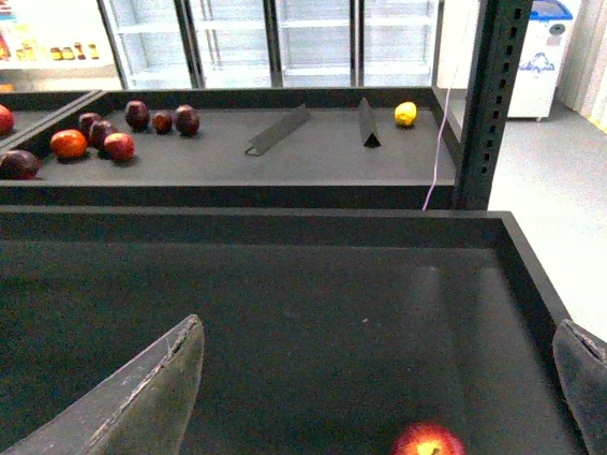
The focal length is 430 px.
- Tap the small yellow fruit at pixel (405,112) on its side nearest the red apple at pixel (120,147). Does it scoot right or left as the camera sees it?
- right
- If columns are counted from the image's left edge, is the red apple's column number minus the small yellow fruit at pixel (405,112)'s negative or positive?
- negative
